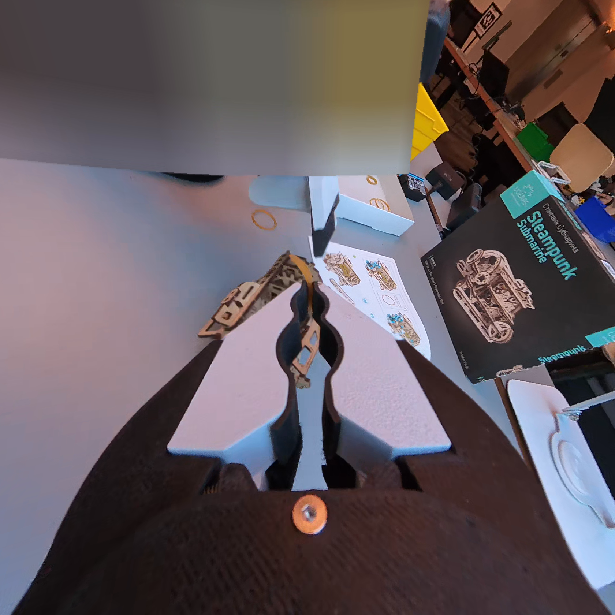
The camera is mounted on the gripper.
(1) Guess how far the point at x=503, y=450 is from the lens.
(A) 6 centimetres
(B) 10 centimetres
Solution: (A)
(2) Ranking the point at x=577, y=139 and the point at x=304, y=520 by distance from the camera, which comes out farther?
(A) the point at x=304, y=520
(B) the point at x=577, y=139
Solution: (B)
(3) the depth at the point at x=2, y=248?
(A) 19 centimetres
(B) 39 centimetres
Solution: (A)
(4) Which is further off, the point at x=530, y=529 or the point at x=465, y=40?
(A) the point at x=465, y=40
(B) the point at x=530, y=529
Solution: (A)
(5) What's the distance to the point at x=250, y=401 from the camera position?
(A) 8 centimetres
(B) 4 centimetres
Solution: (A)
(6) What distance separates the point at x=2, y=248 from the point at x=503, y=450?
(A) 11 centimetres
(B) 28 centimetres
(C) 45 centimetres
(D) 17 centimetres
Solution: (B)
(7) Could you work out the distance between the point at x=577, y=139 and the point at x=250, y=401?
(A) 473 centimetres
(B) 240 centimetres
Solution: (B)
